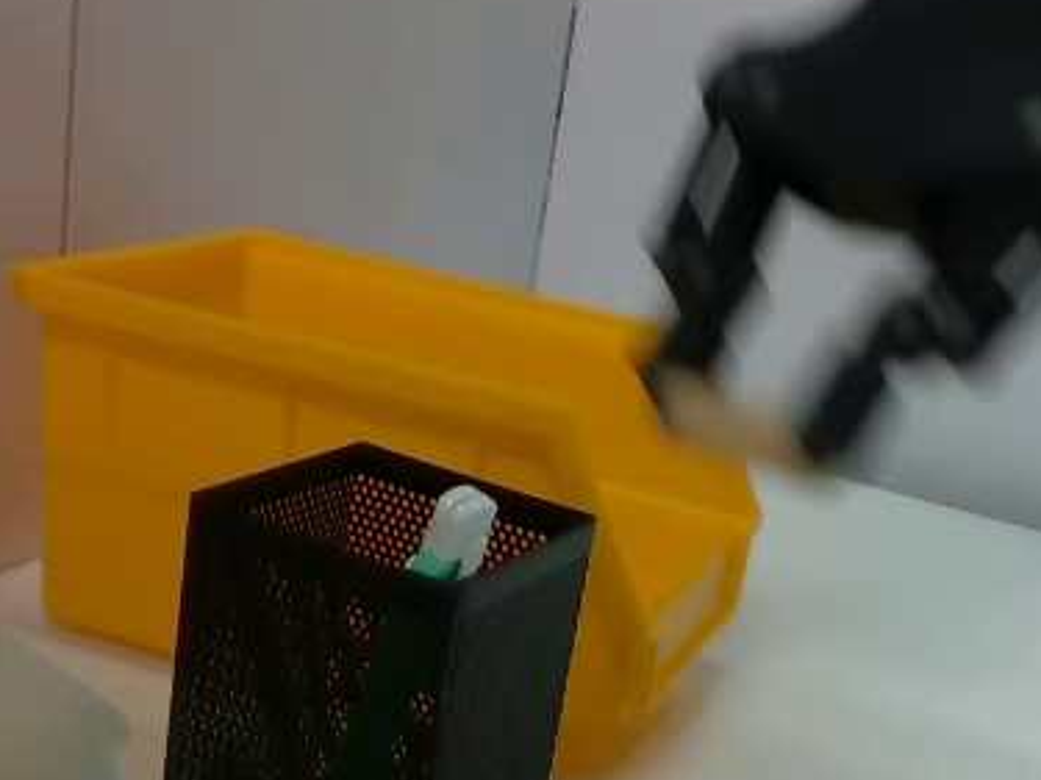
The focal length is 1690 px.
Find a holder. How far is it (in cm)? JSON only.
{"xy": [370, 723], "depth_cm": 37.6}
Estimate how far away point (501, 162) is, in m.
0.898
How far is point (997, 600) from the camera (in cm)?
75.1
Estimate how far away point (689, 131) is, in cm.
92.2
